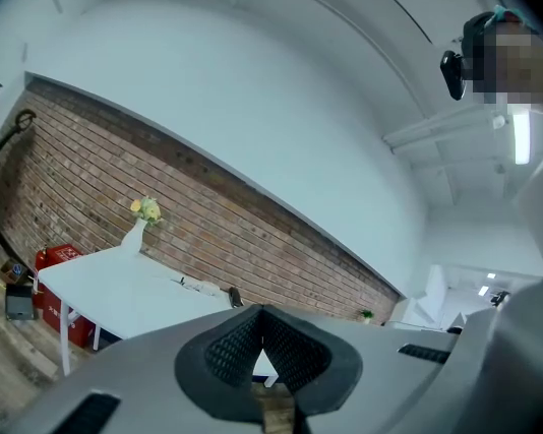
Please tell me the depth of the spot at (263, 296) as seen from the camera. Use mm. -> 968 millimeters
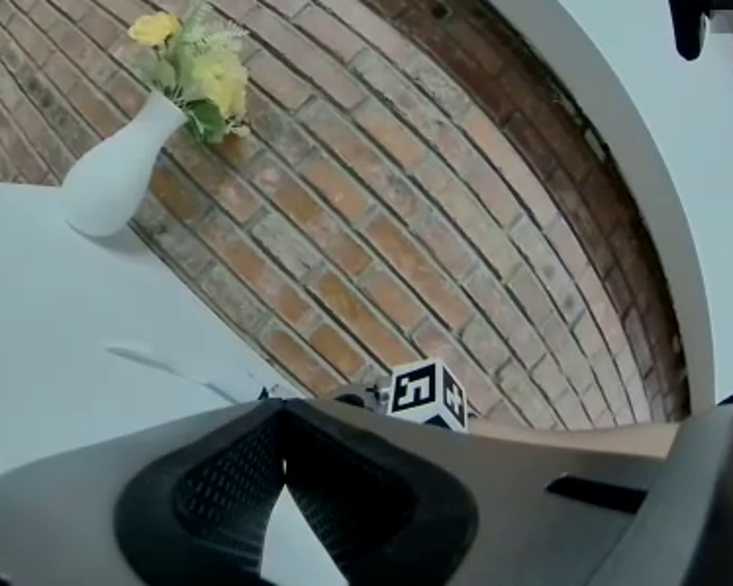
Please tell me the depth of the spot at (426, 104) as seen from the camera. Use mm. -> 406 millimeters
